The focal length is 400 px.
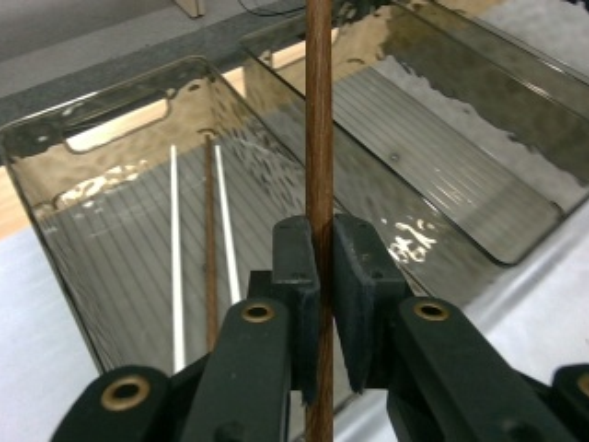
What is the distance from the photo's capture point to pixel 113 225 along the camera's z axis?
305 mm

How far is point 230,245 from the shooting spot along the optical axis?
29.4 centimetres

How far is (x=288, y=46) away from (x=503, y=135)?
20.4 cm

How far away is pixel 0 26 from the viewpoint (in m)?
1.557

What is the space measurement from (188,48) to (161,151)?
1377mm

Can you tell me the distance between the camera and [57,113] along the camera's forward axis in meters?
0.272

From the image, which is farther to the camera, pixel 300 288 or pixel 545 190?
pixel 545 190

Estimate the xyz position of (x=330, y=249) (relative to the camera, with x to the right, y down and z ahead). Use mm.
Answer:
(8, 7, 94)

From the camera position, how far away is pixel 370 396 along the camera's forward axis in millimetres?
249

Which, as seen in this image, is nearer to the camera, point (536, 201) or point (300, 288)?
point (300, 288)

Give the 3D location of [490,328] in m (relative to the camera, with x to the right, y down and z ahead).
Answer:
(0.136, 0.075, 0.278)

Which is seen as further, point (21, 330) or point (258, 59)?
point (258, 59)

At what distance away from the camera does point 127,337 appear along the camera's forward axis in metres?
0.258

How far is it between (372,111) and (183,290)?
9.69 inches

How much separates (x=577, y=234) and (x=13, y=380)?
422 millimetres

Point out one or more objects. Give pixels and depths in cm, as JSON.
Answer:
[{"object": "chopstick", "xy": [319, 111], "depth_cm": 9.1}]

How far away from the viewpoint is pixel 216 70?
0.298 m

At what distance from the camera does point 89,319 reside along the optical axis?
21.4cm
